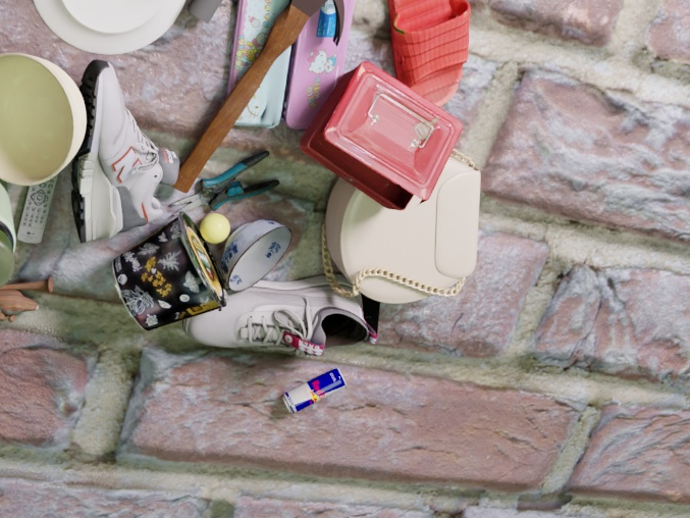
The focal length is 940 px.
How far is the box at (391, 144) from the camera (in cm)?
116.3
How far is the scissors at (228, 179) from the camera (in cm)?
123.0
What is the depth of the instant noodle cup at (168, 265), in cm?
120.0
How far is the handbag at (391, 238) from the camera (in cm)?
126.9
